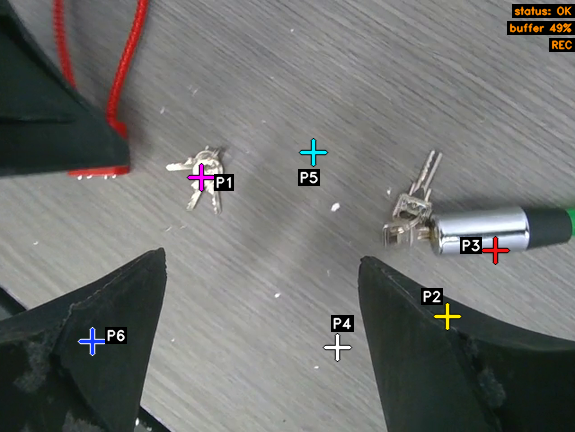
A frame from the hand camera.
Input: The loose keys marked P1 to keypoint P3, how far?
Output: 0.157 metres
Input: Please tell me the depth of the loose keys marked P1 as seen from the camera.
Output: 0.224 metres
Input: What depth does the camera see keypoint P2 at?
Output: 0.087 metres
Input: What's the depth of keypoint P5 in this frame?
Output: 0.213 metres
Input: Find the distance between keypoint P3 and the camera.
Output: 0.189 metres
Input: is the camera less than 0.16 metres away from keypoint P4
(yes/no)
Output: no
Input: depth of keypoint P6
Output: 0.087 metres
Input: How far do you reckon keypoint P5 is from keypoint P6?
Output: 0.153 metres
